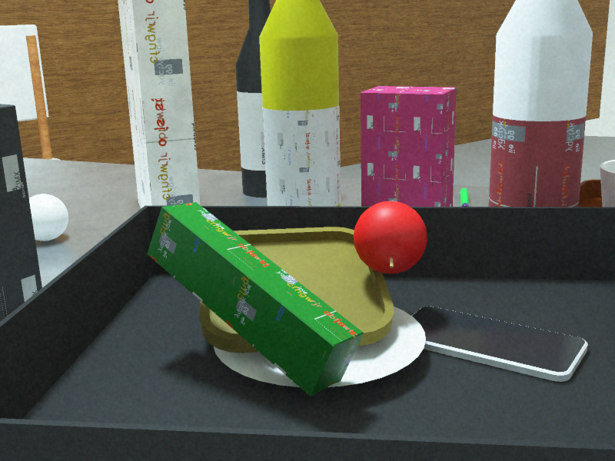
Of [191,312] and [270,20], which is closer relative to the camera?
[191,312]

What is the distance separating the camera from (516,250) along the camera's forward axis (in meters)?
0.708

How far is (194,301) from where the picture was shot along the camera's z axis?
68.6cm

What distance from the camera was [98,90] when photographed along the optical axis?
10.518ft

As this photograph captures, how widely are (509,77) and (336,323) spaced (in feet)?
1.108

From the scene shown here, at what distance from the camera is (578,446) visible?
0.326 metres

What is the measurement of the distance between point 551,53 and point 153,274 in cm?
44.4

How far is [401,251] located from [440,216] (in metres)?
0.137

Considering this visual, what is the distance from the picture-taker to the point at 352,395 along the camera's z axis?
514 millimetres

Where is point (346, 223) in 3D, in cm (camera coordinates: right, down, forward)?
(3.8, -0.6, 72.1)

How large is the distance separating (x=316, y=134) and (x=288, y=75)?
0.070m

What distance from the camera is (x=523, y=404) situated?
49.6 cm

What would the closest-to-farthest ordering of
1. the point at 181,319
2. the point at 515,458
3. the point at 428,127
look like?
1. the point at 515,458
2. the point at 181,319
3. the point at 428,127

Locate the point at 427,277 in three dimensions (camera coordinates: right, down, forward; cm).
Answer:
(11.9, 4.7, 72.7)

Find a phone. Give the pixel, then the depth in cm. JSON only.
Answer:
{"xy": [501, 344], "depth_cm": 56.4}

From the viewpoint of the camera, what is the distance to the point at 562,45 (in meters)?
0.662

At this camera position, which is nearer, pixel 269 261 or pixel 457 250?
pixel 269 261

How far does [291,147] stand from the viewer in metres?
0.813
